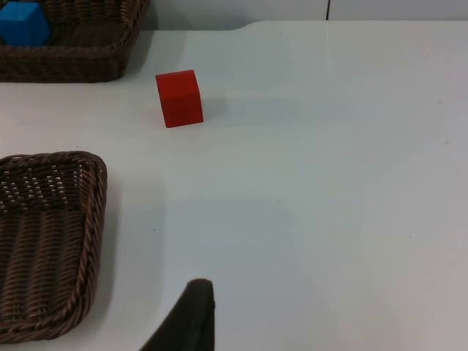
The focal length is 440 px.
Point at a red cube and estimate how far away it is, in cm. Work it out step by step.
Position in the image: (179, 98)
Opposite edges: (175, 72), (185, 125)
Span in pixels = sqrt((185 - 175)**2 + (125 - 72)**2) = 54 px
Physical span ~ 6.6 cm
Depth = focal length * physical span / span in pixels = 440 * 6.6 / 54 = 53.8 cm
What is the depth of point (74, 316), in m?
0.348
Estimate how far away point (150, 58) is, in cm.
66.8
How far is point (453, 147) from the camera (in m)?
0.524
